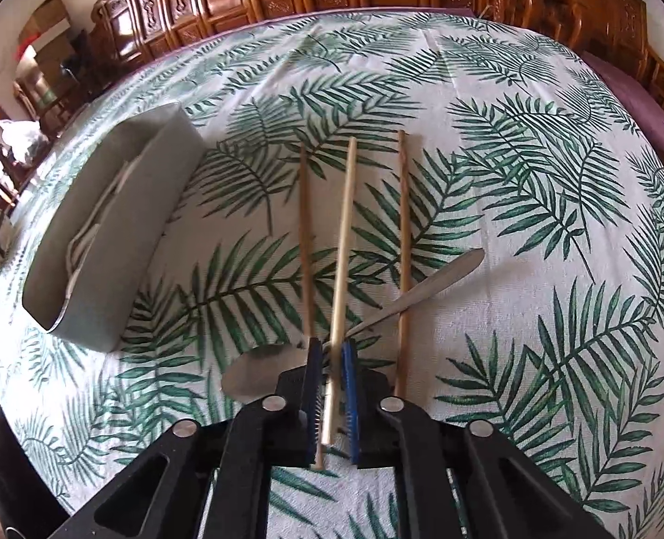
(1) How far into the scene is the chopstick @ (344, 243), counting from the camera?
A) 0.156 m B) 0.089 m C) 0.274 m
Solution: A)
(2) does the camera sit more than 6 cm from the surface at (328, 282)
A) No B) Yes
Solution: B)
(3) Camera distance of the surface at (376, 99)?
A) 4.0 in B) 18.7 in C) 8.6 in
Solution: C)
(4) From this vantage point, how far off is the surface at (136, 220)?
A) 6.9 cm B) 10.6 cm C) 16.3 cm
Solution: C)
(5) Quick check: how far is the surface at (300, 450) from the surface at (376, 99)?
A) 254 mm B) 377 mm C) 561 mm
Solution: A)
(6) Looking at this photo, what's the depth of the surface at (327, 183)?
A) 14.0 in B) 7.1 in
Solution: B)
